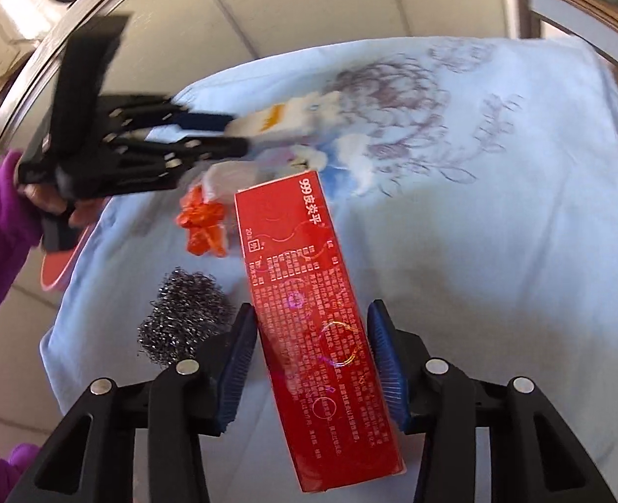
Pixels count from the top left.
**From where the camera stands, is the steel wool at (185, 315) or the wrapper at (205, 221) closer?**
steel wool

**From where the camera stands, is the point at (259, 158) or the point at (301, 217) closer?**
point at (301, 217)

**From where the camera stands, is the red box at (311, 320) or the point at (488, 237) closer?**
red box at (311, 320)

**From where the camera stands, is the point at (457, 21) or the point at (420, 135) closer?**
point at (420, 135)

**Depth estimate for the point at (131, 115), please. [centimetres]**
19.5

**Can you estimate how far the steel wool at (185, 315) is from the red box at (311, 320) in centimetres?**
7.7

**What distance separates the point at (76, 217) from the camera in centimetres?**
19.8

